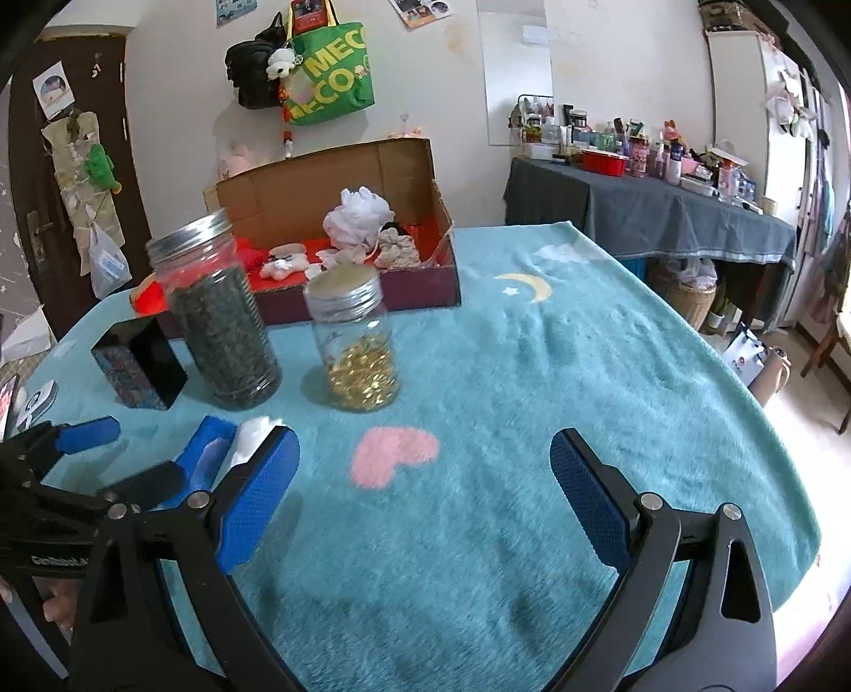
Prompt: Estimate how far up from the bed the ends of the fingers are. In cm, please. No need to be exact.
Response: About 4 centimetres.

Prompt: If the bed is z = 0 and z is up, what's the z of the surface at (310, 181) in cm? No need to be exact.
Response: About 10 centimetres.

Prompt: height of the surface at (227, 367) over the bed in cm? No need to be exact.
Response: About 4 centimetres.

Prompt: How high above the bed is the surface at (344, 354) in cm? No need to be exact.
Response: About 4 centimetres.

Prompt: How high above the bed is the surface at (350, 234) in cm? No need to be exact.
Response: About 3 centimetres.

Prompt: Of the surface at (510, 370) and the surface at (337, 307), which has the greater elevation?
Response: The surface at (337, 307).

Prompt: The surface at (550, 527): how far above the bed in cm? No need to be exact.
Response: About 0 centimetres.

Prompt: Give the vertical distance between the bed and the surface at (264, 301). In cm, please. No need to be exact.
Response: About 3 centimetres.

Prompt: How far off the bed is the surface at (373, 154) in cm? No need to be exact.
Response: About 13 centimetres.

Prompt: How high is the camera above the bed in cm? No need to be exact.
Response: About 14 centimetres.

